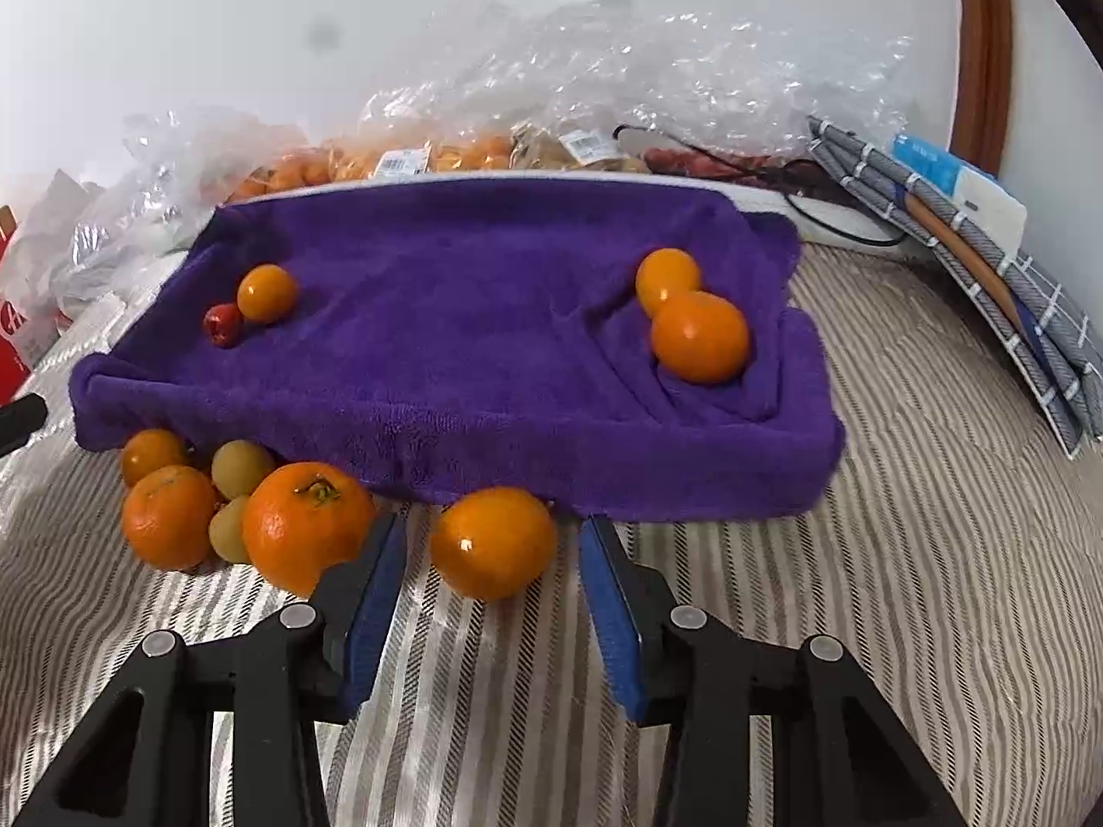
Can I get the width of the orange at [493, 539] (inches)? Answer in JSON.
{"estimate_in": 1.4}
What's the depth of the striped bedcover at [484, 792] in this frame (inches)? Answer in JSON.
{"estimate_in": 3.7}
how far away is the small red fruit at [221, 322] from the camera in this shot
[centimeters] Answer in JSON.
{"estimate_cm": 23.1}
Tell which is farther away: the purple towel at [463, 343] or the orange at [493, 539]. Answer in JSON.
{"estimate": "purple towel"}
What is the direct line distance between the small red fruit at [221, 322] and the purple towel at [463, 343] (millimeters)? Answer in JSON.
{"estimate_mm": 138}
